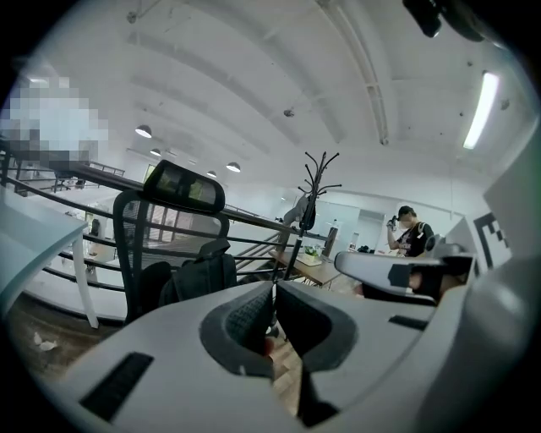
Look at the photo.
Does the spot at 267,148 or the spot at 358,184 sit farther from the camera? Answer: the spot at 267,148
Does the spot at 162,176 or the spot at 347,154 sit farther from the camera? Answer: the spot at 347,154
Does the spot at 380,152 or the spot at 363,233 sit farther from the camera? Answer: the spot at 363,233
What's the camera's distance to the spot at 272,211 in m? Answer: 5.0 m
